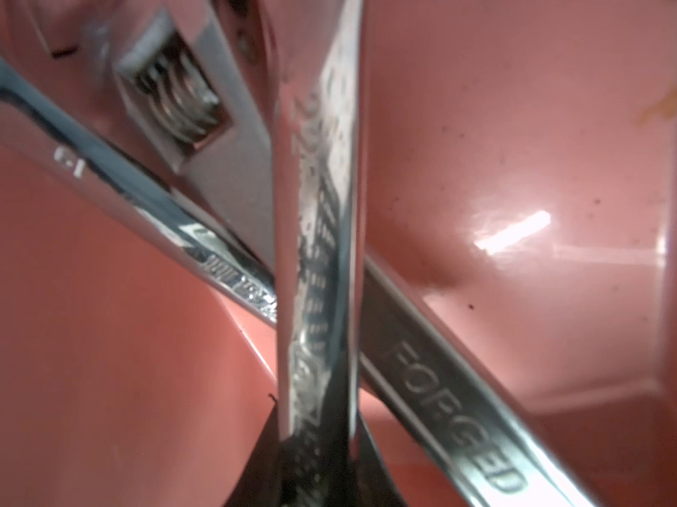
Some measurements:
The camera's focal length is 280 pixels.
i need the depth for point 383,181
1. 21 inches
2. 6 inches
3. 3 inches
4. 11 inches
3. 3 inches
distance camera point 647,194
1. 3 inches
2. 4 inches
1. 3 inches
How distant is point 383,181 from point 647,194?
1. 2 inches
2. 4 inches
1. 2 inches
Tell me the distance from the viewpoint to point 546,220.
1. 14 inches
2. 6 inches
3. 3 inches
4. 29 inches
3. 3 inches
